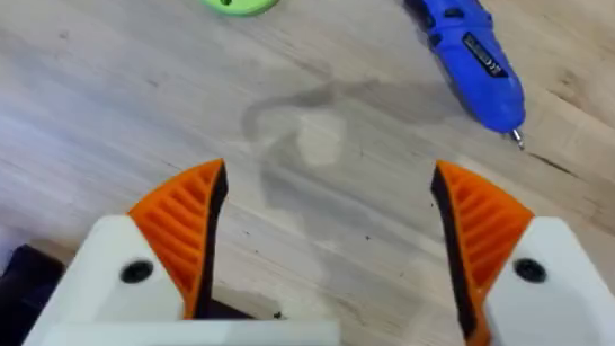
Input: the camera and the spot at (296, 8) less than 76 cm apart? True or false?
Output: True
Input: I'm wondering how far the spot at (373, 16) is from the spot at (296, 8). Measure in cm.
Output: Approximately 7 cm
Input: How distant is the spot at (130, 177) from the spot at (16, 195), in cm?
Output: Approximately 11 cm
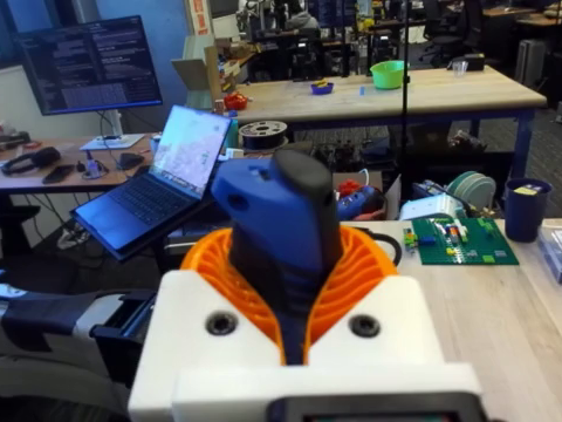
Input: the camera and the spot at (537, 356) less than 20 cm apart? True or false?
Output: False
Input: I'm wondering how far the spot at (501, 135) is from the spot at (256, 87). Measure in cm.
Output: Approximately 201 cm
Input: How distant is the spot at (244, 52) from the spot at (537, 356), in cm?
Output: Approximately 348 cm
